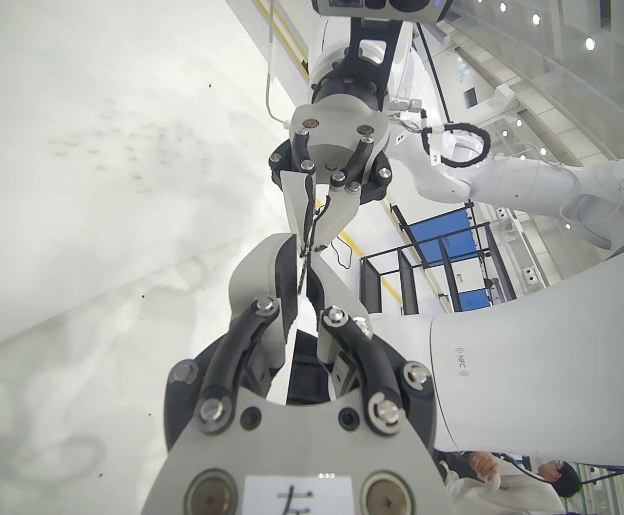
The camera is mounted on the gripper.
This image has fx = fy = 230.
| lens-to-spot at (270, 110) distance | 17 inches |
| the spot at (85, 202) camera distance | 7 inches |
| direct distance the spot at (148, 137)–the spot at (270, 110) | 11 inches |
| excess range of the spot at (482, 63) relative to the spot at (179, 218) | 175 inches |
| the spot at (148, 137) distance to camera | 9 inches |
